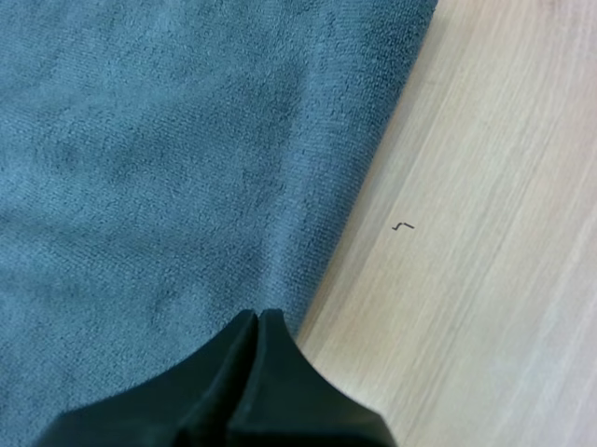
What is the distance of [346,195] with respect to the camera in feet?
0.522

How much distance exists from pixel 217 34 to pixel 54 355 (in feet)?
0.615

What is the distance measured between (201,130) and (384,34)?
10.0 centimetres

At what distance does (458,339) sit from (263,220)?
0.103 meters

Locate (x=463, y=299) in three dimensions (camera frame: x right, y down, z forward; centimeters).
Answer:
(7.1, 3.2, 15.8)

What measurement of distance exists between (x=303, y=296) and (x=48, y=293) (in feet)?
0.441

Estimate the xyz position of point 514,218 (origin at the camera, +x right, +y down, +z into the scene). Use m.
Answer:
(0.094, -0.004, 0.160)

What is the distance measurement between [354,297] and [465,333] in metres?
0.050

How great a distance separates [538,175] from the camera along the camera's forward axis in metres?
0.161

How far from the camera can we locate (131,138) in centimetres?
19.2

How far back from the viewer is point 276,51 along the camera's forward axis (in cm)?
18.8

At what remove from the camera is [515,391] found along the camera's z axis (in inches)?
5.86

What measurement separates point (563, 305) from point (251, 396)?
0.149 metres

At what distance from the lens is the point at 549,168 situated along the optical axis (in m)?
0.160

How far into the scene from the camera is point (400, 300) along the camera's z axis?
162mm

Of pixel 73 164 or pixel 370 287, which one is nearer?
pixel 370 287

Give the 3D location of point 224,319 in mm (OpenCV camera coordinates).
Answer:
(-36, 42, 165)

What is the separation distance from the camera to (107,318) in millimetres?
178

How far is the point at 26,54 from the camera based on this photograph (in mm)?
214

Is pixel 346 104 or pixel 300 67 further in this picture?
pixel 300 67
